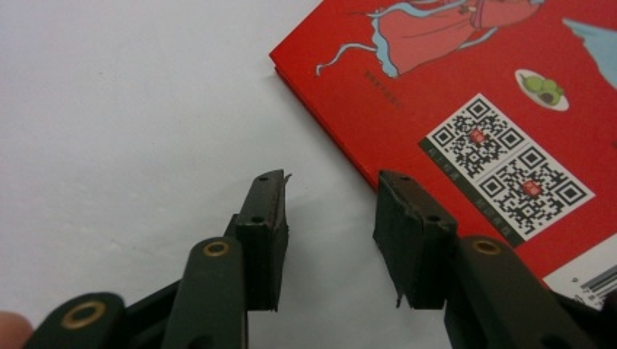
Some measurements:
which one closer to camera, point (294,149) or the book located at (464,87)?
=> In the comparison between point (294,149) and the book located at (464,87), the closer to the camera is the book located at (464,87).
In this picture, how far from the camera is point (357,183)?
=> The distance from the camera to point (357,183) is 0.120 m.
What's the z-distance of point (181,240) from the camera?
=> The camera sees point (181,240) at a depth of 0.108 m.
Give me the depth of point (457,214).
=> The depth of point (457,214) is 0.087 m.
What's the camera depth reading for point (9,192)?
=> From the lens, point (9,192) is about 0.114 m away.
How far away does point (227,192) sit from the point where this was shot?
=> From the lens, point (227,192) is about 0.117 m away.
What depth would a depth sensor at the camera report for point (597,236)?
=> The distance between the camera and point (597,236) comes out to 0.084 m.
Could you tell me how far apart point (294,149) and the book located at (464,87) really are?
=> The actual distance between point (294,149) and the book located at (464,87) is close to 0.064 m.
